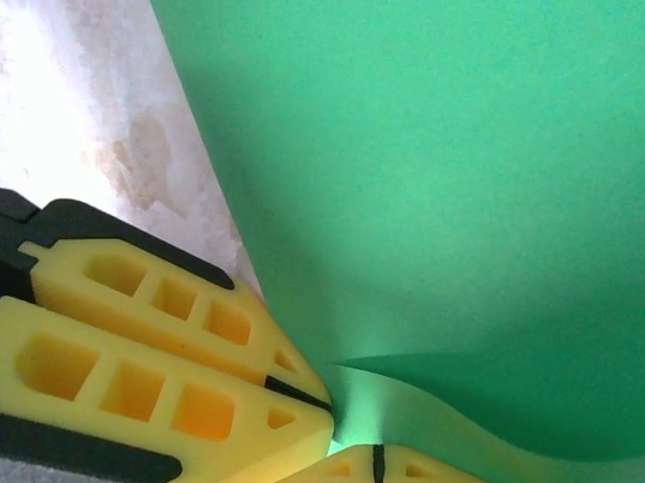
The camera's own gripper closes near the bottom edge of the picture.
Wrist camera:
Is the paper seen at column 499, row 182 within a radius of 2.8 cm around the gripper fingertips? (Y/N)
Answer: N.
